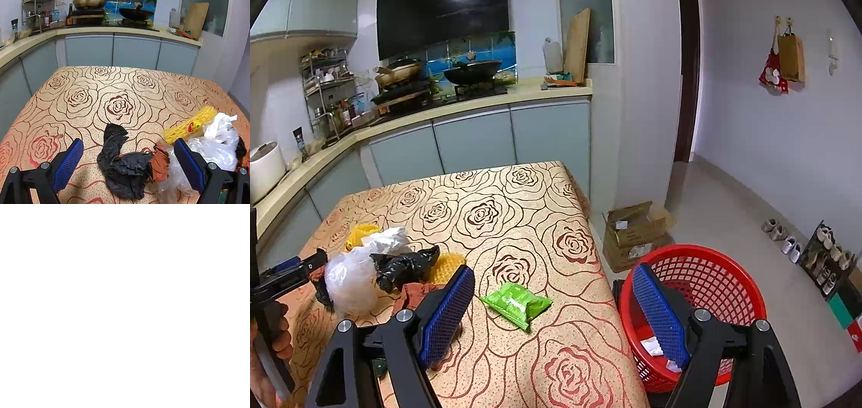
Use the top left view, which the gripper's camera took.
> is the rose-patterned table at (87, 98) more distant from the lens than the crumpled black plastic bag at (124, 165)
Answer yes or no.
yes
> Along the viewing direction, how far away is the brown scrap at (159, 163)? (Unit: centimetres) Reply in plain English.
The distance between the lens and the brown scrap at (159, 163) is 10.0 centimetres.
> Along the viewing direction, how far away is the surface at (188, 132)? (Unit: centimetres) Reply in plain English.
The camera sees the surface at (188, 132) at a depth of 13.6 centimetres.
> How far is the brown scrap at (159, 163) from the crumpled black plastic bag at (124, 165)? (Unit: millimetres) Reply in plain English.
Taking depth into account, the brown scrap at (159, 163) and the crumpled black plastic bag at (124, 165) are 33 millimetres apart.
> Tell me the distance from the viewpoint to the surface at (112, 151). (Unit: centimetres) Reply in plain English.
The camera is separated from the surface at (112, 151) by 13.5 centimetres.
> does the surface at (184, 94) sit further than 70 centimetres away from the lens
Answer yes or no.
no
